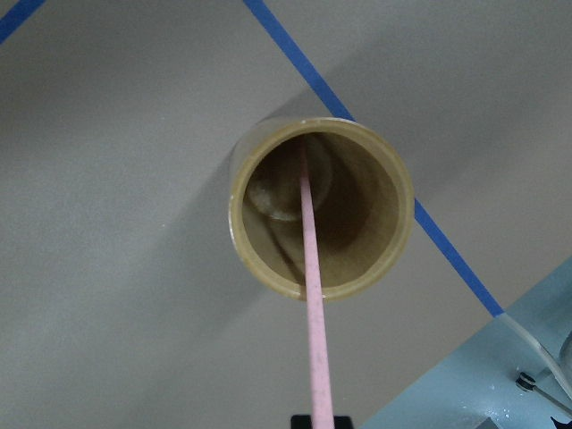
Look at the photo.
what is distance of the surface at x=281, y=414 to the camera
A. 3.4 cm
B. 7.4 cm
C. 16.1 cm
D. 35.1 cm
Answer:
D.
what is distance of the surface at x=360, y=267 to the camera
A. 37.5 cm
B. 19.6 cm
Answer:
B.
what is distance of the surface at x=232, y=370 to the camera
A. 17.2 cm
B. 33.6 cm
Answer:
B.
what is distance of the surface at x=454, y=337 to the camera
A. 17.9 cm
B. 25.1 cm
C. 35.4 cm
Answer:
C.
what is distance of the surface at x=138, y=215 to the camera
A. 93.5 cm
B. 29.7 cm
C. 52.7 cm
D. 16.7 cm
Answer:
B.
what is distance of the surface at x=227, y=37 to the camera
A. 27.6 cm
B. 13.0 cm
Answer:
A.
